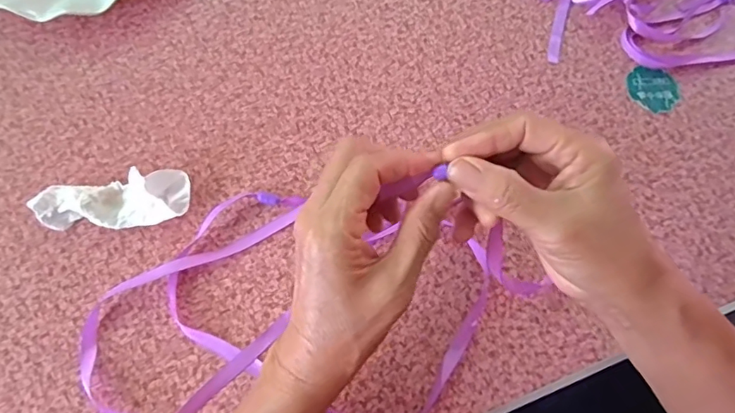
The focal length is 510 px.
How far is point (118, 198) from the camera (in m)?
0.368
